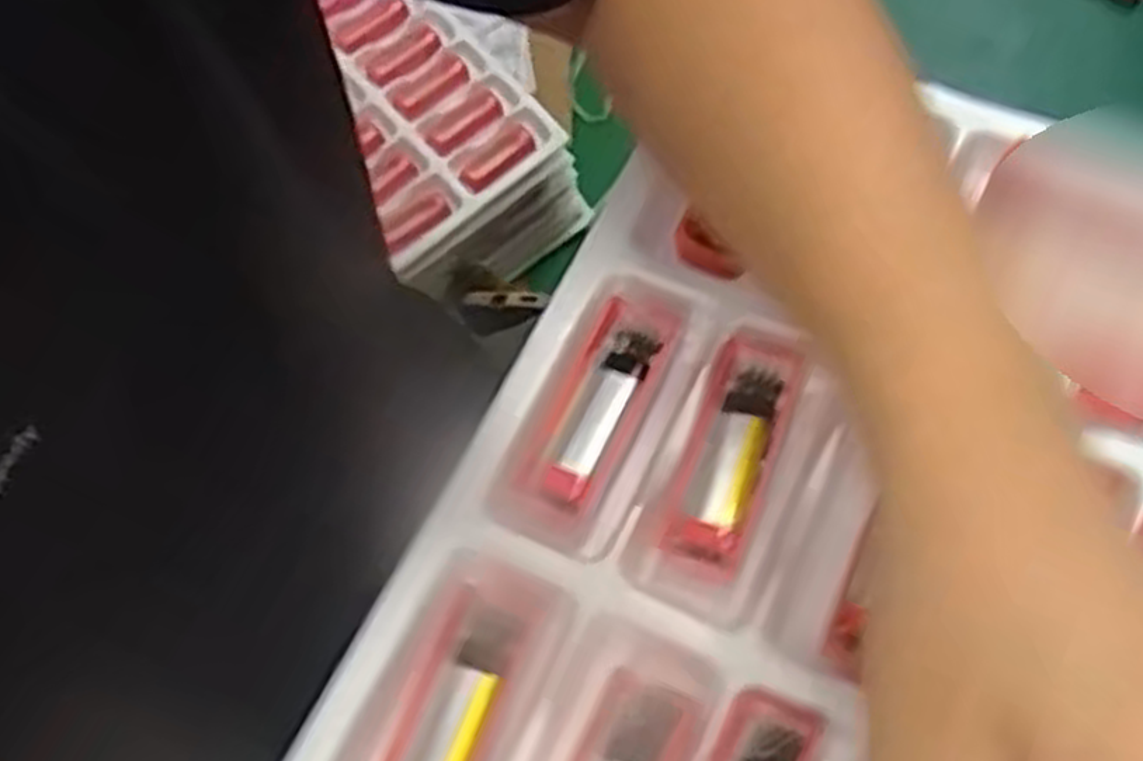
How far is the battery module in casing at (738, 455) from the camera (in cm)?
36.8
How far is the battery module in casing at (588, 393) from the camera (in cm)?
37.5
